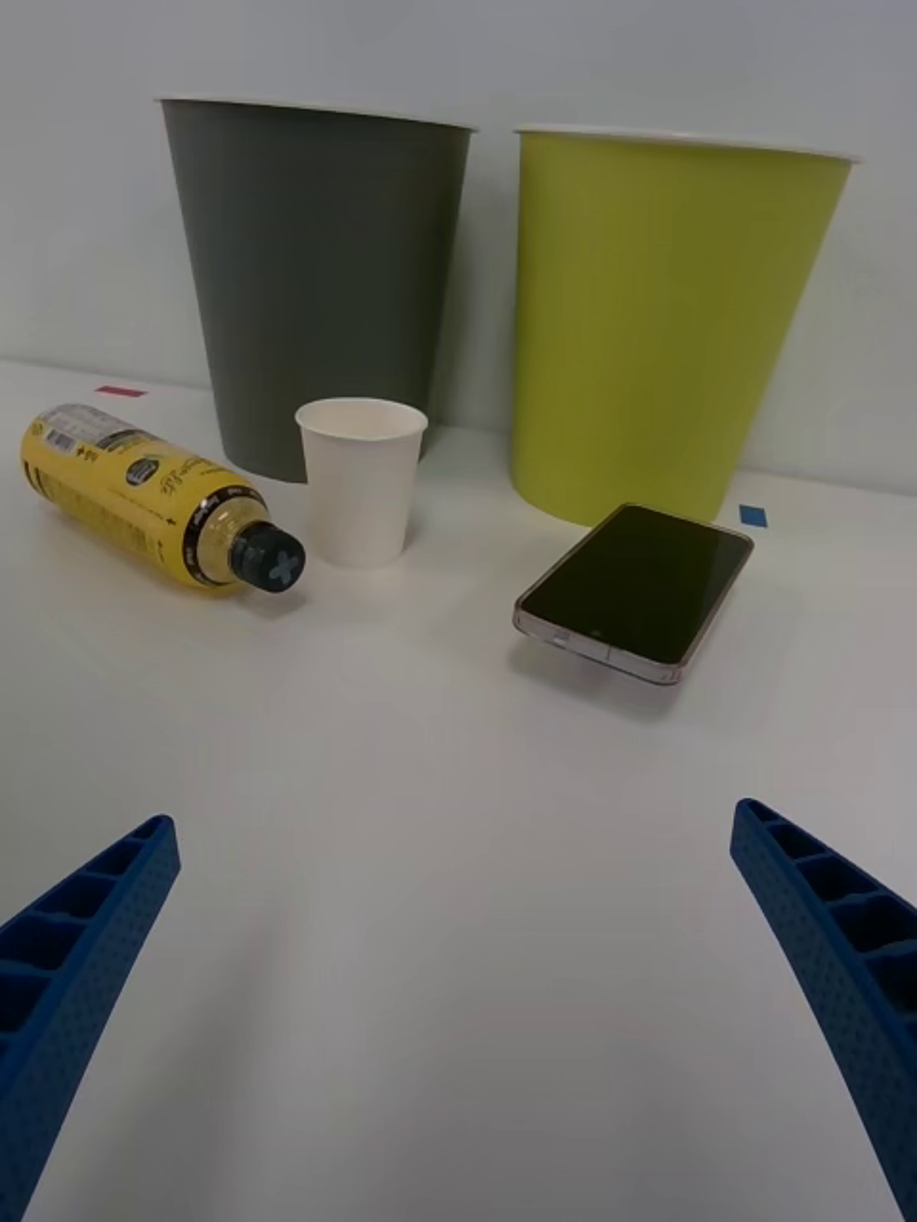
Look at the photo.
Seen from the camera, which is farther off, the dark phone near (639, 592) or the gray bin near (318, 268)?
gray bin
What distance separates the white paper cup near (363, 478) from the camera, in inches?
16
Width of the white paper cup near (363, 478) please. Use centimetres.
6
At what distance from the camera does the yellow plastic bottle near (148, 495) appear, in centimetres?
38
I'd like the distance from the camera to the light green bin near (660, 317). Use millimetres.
429
